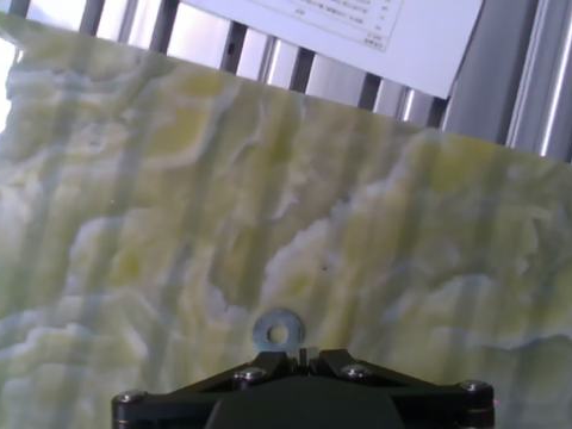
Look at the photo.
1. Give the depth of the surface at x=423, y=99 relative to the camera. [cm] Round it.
30cm
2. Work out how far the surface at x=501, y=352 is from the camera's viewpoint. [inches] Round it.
12in
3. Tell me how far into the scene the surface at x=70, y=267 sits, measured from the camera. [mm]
299mm
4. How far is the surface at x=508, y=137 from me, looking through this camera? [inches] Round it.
12in
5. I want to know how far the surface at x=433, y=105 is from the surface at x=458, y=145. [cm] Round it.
3cm
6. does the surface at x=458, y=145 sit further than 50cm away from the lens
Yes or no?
no
